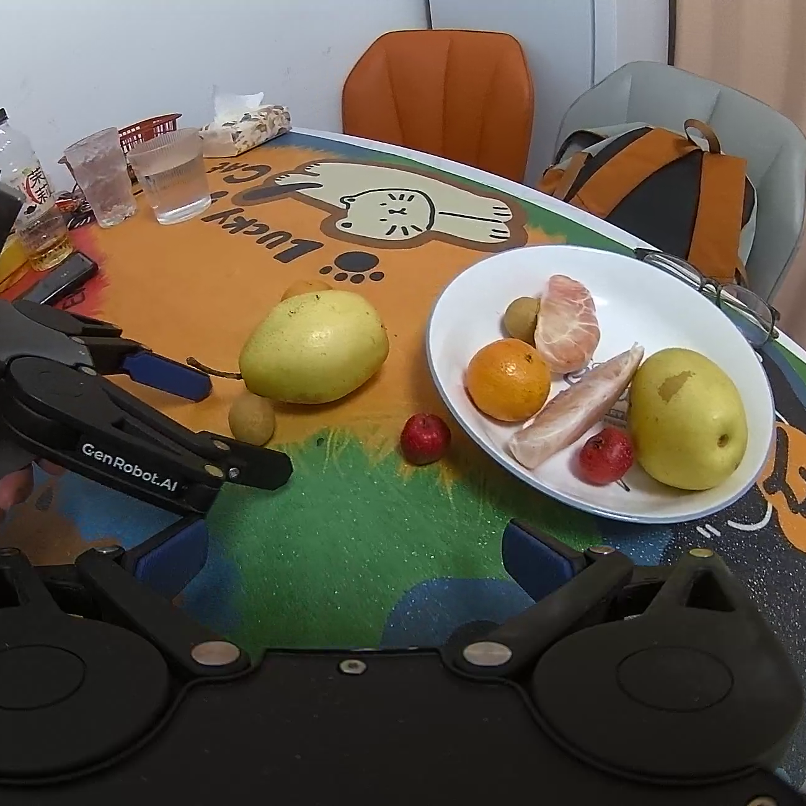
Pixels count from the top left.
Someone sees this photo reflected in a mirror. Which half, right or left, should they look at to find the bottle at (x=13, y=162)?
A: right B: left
A
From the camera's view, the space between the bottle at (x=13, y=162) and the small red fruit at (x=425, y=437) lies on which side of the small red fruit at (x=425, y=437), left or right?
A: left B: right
A
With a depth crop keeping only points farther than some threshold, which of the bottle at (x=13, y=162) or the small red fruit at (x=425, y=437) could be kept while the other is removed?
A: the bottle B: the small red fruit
A
